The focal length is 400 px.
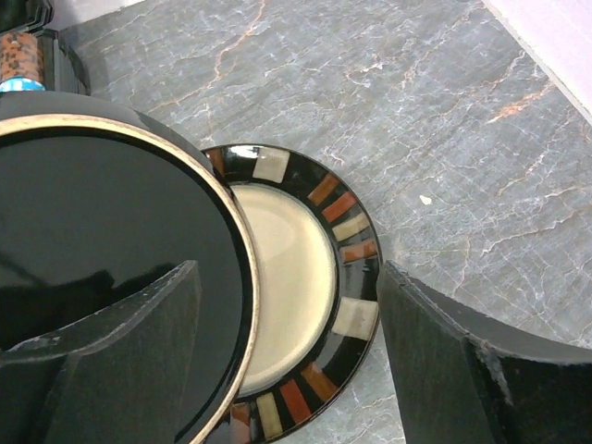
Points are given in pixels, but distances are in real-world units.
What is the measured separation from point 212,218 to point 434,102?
0.809 ft

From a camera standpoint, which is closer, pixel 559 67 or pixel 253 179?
pixel 253 179

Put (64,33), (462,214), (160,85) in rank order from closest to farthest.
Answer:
(462,214)
(160,85)
(64,33)

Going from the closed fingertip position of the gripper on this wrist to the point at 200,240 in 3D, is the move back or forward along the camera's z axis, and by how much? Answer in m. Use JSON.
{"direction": "forward", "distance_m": 0.048}

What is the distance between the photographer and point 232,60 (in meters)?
0.413

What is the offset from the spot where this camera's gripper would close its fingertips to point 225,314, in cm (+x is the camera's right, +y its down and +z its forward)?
(-3.3, 2.9, 5.2)

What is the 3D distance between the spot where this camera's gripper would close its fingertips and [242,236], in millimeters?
60

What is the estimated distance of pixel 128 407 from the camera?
8.2 cm

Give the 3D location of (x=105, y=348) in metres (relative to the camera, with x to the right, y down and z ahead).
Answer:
(-0.035, 0.023, 0.073)

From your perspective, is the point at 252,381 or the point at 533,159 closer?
the point at 252,381

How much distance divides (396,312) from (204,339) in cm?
11.0

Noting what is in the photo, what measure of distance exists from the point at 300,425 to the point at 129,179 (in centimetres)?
16.8

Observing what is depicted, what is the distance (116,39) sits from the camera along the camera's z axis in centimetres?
45.8

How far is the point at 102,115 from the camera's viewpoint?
0.585ft

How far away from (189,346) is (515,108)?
333mm

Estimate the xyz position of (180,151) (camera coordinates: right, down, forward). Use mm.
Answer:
(-56, -35, 195)

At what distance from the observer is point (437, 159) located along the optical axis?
0.328 m

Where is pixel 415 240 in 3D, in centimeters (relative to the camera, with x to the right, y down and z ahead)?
(9.0, 1.4, 30.0)

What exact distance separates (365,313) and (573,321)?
0.137m

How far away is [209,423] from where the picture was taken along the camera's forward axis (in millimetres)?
195

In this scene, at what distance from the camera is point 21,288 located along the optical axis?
0.159 meters

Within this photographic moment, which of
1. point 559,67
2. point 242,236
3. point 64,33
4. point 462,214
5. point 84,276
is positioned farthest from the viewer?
point 64,33

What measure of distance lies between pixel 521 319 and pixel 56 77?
1.412 feet

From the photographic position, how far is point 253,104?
15.03 inches

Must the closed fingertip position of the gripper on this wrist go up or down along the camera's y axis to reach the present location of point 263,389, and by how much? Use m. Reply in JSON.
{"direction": "down", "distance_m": 0.091}

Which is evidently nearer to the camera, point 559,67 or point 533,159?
point 533,159

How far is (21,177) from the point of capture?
0.518 feet
